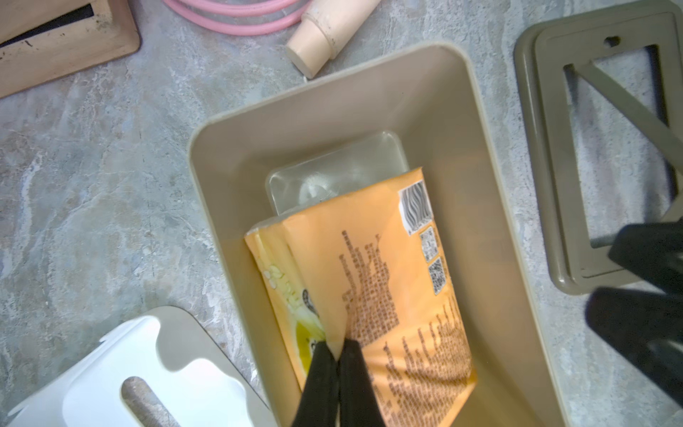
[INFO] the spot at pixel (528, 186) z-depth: 181 millimeters
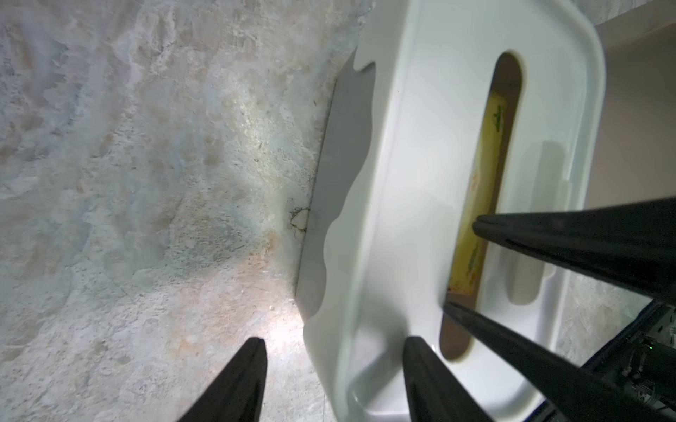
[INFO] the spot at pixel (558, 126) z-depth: 124 millimeters
